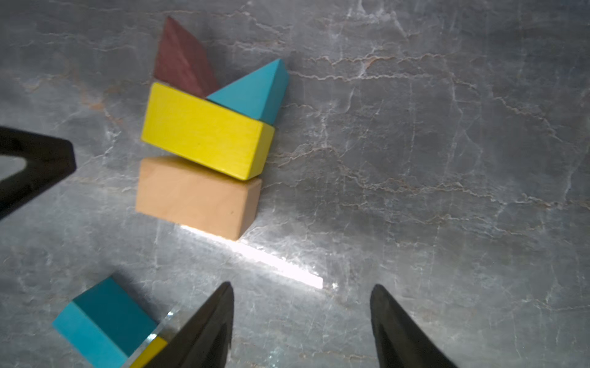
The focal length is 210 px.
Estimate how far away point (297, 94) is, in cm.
12.7
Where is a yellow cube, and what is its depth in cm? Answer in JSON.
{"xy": [193, 128], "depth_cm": 10.5}
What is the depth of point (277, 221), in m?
0.139
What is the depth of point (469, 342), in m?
0.139
